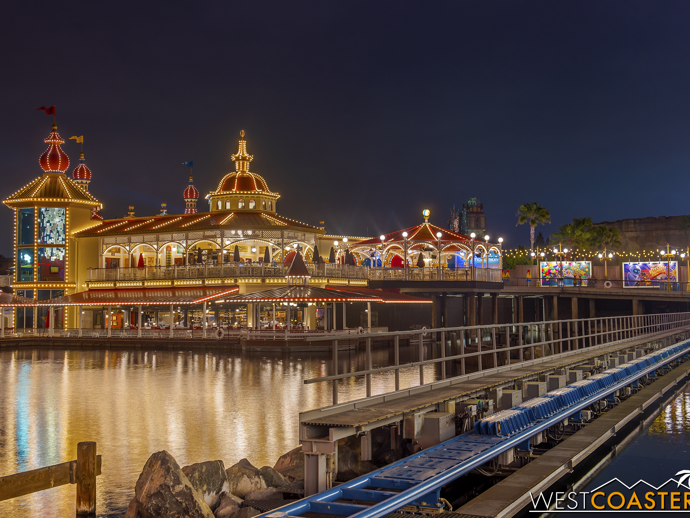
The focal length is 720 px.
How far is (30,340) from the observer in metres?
49.3

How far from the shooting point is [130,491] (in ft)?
34.2

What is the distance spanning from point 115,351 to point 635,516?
3854 cm

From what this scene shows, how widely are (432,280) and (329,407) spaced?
43.7 m

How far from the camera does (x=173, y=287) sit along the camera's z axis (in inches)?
2084

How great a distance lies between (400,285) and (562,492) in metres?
43.8

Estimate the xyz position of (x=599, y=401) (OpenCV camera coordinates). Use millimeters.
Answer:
(6020, 3372, 17117)

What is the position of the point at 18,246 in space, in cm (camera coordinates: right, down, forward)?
(-2626, -101, 5726)

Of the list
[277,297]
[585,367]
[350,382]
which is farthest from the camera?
[277,297]

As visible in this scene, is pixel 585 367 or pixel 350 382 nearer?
pixel 585 367

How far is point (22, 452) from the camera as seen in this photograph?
1298cm

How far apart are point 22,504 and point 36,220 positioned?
51.7 metres

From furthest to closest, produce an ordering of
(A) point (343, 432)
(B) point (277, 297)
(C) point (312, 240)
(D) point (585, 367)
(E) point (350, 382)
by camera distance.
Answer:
(C) point (312, 240) > (B) point (277, 297) > (E) point (350, 382) > (D) point (585, 367) > (A) point (343, 432)

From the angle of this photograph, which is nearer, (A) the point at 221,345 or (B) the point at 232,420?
(B) the point at 232,420

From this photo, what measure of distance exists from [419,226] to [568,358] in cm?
3728

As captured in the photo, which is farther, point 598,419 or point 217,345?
point 217,345

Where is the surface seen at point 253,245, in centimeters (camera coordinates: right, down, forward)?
(-740, -110, 5767)

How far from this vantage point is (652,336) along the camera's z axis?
101 ft

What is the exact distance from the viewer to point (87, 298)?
51952 mm

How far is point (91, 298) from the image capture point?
169ft

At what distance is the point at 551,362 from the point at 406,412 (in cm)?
947

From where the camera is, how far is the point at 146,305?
49.8 meters

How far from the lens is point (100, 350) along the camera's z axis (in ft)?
144
